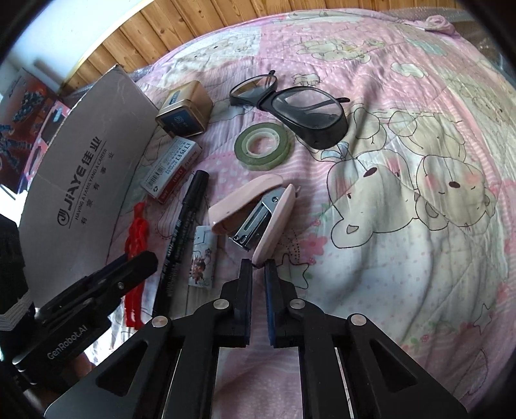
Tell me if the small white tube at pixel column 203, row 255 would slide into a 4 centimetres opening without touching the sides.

Yes.

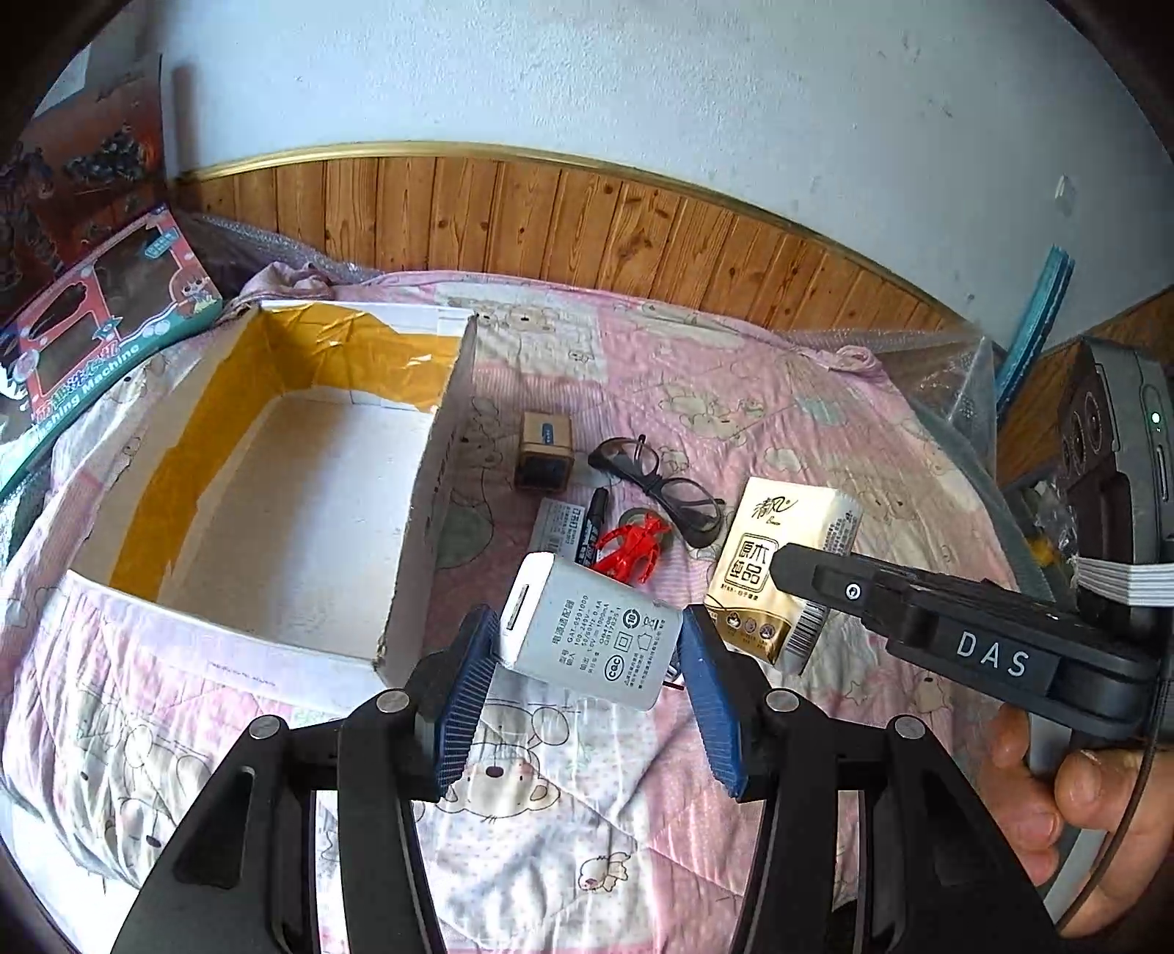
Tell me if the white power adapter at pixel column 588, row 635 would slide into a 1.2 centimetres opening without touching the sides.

No.

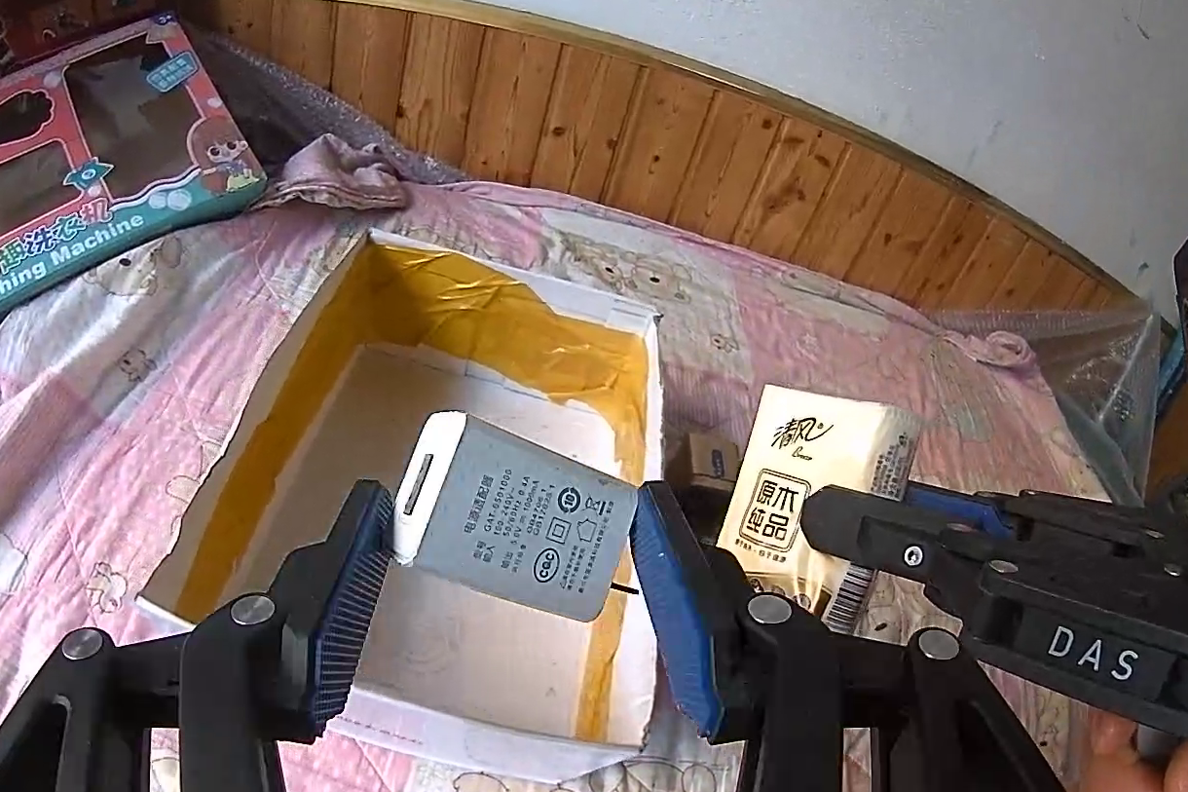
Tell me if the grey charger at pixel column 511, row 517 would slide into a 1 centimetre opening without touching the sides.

No.

